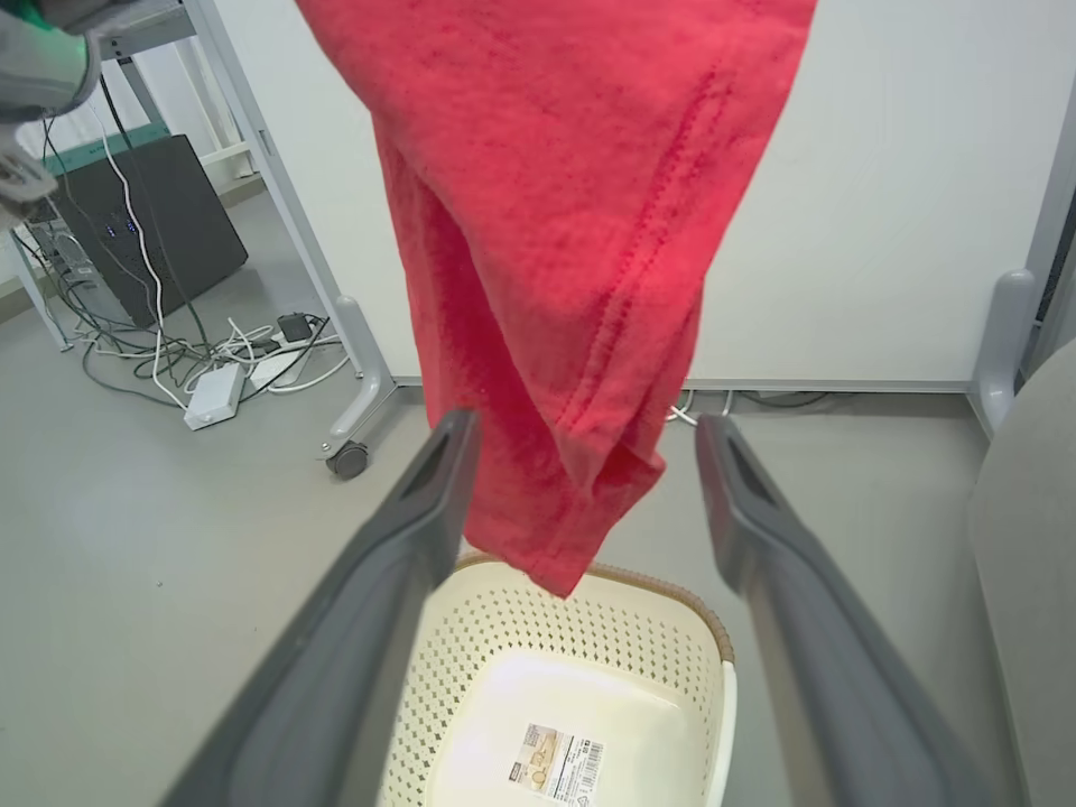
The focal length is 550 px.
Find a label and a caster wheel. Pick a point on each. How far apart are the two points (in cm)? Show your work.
Label: at (558, 758), depth ~ 50.9 cm
Caster wheel: at (350, 461), depth ~ 89.9 cm
Gap across the image ~ 43.5 cm
Depth gap = 89.9 - 50.9 = 39.0 cm
Total distance = sqrt(gap across the image**2 + depth gap**2) = sqrt(43.5**2 + 39.0**2) = 58.4 cm
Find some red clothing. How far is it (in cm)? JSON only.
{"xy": [574, 113], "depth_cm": 10.4}
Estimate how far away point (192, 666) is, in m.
0.671
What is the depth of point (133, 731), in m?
0.611
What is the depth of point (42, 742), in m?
0.614
